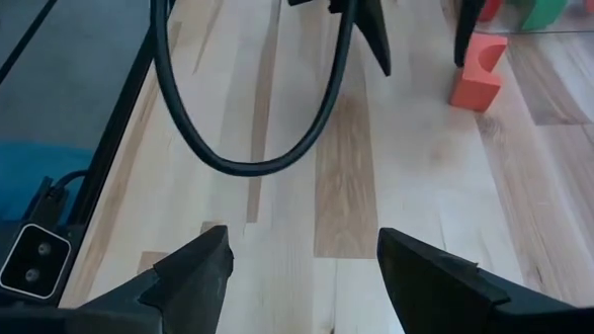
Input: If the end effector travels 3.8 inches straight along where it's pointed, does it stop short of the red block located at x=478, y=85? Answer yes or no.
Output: Yes.
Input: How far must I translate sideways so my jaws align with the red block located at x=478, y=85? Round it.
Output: Something like 6 inches right.
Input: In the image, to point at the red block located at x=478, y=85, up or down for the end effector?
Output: Up in the wrist-cam view.
